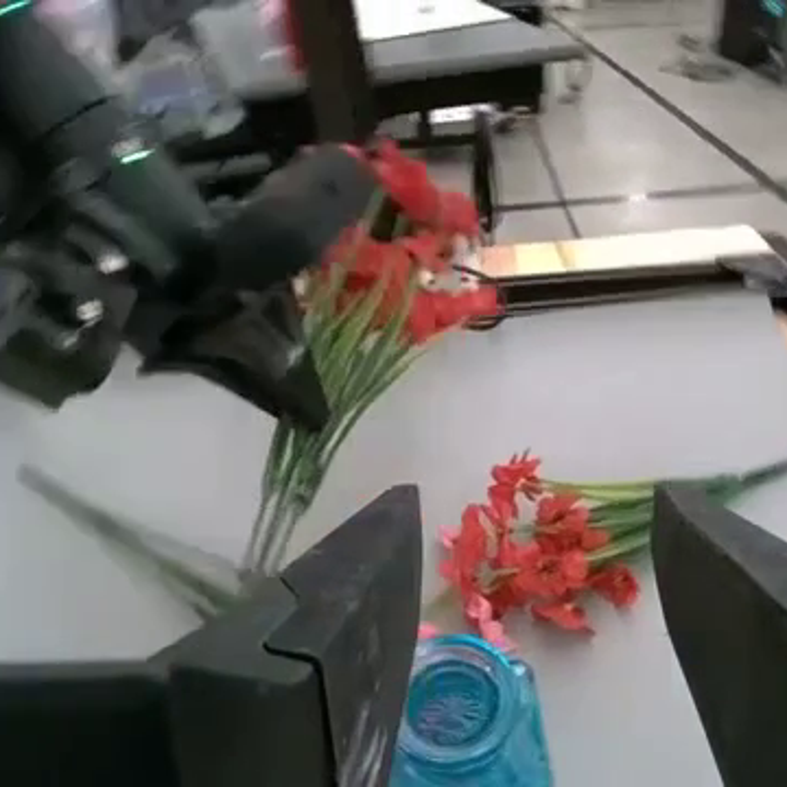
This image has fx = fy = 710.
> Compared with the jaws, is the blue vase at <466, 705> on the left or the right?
left
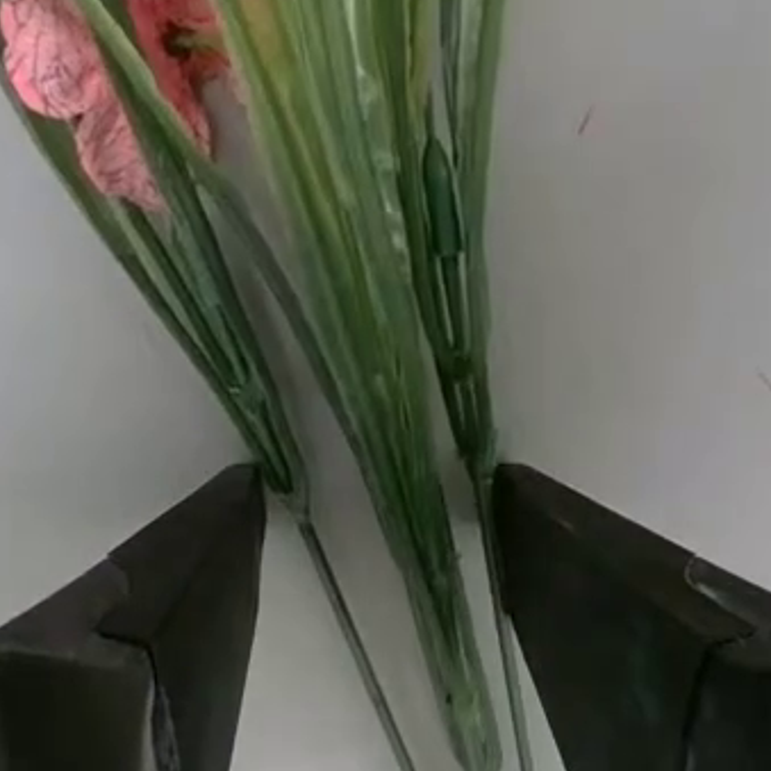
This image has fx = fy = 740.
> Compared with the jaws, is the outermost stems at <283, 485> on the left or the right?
left
